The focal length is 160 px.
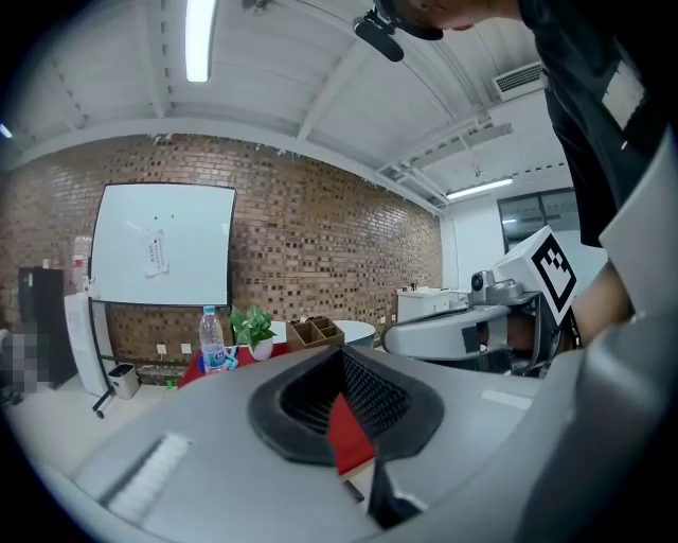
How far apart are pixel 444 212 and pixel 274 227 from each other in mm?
3942

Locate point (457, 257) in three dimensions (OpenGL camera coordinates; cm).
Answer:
(278.4, 29.8, -327.4)

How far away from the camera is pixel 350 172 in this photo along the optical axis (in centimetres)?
208.4

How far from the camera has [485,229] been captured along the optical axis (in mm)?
2776

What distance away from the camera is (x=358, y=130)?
1.741 metres

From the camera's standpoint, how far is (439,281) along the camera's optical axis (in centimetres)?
339.5

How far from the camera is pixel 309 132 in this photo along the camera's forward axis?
174.1 cm

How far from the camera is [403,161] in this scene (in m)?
1.989

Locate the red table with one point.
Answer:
(349, 438)

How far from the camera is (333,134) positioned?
1.799 m

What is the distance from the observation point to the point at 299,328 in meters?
0.633

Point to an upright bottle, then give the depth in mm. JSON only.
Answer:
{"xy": [212, 336], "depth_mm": 348}

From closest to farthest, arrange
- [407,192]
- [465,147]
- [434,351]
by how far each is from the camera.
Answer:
[434,351]
[465,147]
[407,192]

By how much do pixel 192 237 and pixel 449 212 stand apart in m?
4.686

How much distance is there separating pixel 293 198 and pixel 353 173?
1053 millimetres

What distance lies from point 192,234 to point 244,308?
0.768 m

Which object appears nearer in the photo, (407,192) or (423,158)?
(423,158)

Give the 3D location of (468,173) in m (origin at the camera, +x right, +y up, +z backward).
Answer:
(2.519, 1.876, -2.321)

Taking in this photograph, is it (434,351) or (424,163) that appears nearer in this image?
(434,351)
